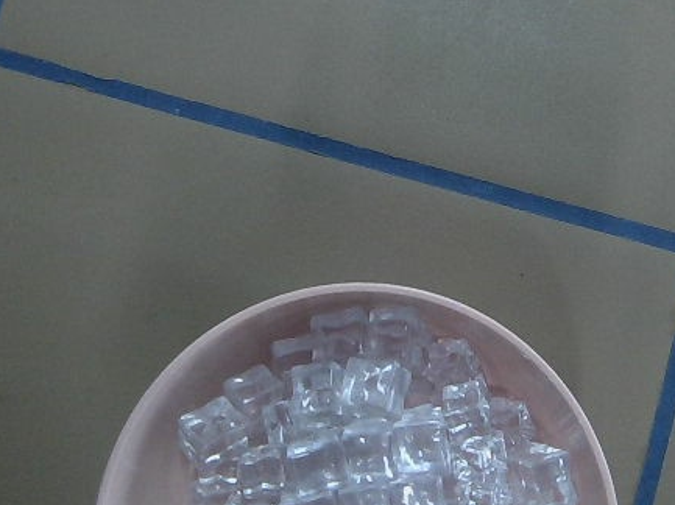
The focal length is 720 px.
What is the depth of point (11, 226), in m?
0.381
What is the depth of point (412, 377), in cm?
32.0
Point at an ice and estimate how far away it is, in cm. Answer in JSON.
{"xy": [374, 384], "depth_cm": 31.5}
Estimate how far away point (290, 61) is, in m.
0.389
